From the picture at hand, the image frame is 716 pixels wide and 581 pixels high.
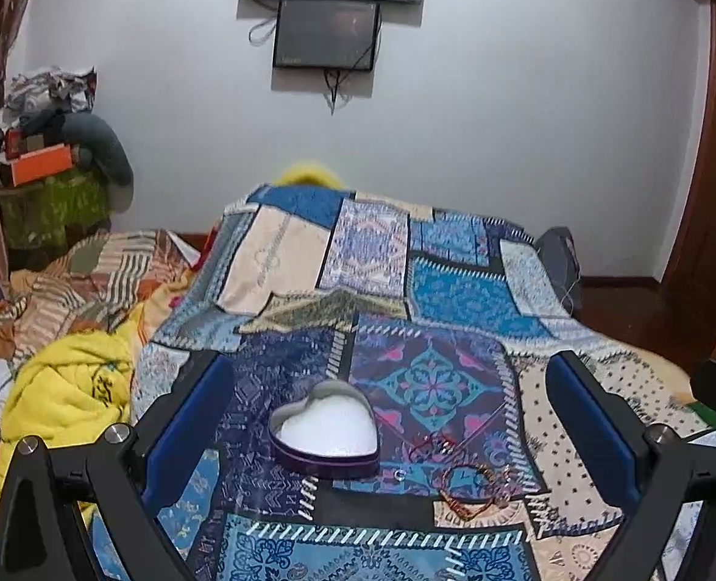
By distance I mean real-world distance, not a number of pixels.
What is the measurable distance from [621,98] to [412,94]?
1061 mm

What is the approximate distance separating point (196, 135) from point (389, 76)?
851 millimetres

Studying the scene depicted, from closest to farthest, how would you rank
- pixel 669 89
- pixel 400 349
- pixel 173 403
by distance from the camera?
pixel 173 403
pixel 400 349
pixel 669 89

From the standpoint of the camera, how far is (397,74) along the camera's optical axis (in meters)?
1.302

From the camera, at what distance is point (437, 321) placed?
1.825 ft

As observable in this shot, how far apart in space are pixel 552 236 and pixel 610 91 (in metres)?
0.792

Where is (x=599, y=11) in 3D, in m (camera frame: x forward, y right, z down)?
(1.090, 1.099, -1.265)

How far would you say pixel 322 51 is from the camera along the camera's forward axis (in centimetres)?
119.0

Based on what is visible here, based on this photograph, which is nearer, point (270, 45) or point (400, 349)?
point (400, 349)

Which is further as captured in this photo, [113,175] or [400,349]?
[113,175]

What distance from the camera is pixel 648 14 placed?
1.050m

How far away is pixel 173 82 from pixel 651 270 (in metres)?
2.785

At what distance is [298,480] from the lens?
11.49 inches

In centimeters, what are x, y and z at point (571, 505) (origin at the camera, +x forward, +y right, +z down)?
(27.0, 19.4, 21.2)

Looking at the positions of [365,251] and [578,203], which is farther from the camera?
[578,203]

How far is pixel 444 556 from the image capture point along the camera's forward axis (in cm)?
22.7

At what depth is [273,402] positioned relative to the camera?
35.9cm

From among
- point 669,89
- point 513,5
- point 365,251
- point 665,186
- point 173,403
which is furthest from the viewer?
point 665,186

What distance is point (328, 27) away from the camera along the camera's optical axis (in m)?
1.143

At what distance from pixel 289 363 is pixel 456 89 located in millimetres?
1370

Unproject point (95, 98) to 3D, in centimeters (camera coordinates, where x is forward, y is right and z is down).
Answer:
(126.2, -126.1, -83.7)

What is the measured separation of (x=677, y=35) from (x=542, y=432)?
223.9 cm

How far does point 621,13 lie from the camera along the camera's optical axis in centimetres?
107.5
